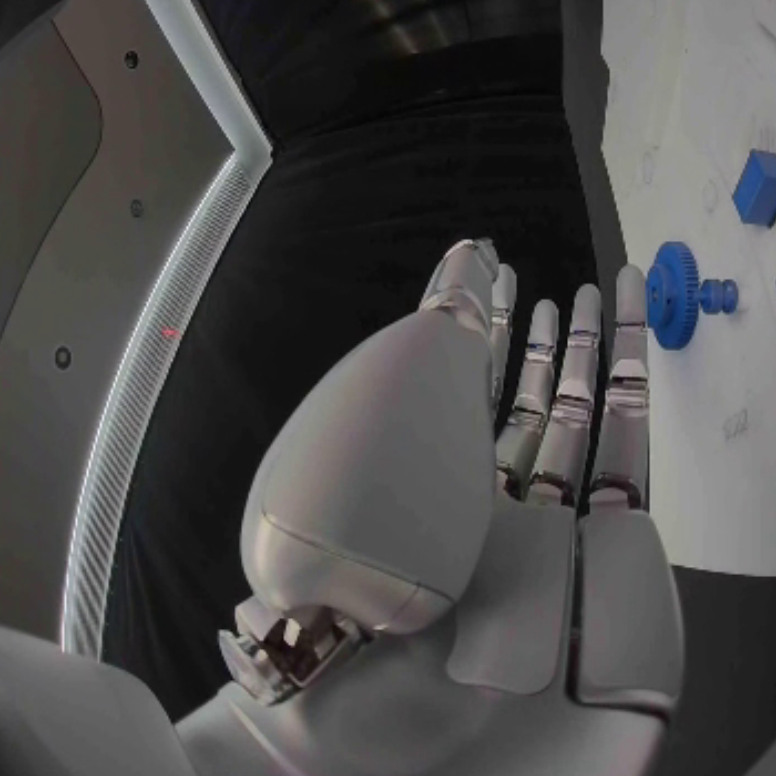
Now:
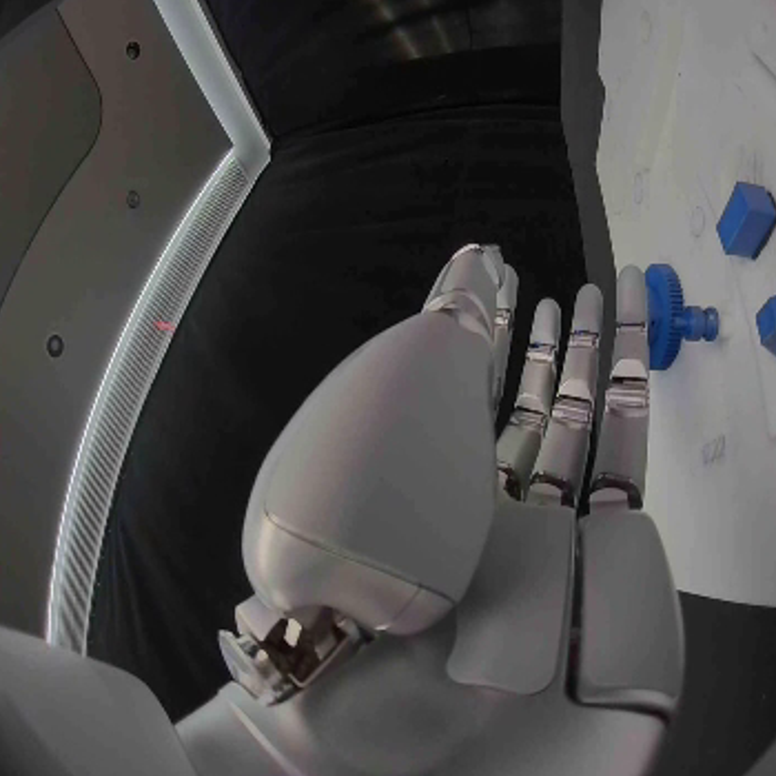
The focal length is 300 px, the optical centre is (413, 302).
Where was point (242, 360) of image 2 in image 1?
[250, 363]
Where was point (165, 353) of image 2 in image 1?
[172, 360]
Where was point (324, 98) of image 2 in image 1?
[324, 98]
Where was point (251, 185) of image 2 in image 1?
[254, 189]
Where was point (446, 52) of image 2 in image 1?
[444, 45]
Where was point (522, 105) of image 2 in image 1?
[523, 95]
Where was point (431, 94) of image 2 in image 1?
[431, 88]
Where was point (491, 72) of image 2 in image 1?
[491, 63]
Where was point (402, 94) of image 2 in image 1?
[402, 90]
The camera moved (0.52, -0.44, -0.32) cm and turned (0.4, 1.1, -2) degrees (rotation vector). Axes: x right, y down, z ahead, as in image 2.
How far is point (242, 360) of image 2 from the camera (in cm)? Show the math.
In image 1: (250, 363)
Lens distortion: too large to triangulate
Estimated depth ≈ 85.6 cm
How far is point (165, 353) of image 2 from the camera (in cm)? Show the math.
In image 1: (172, 360)
Lens distortion: too large to triangulate
Estimated depth ≈ 102.7 cm
